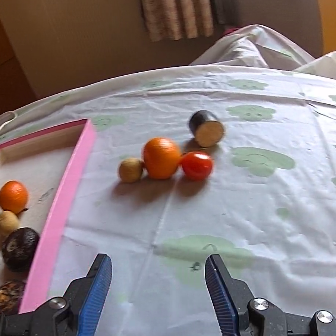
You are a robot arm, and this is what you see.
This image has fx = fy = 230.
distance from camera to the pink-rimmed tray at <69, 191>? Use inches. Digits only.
8.8

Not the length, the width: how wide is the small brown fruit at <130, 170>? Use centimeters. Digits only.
2.5

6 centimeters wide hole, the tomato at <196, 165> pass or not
Yep.

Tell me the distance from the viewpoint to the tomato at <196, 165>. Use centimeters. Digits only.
20.6

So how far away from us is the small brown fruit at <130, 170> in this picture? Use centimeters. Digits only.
22.3

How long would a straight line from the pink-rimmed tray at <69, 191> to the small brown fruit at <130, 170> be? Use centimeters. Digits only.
6.7

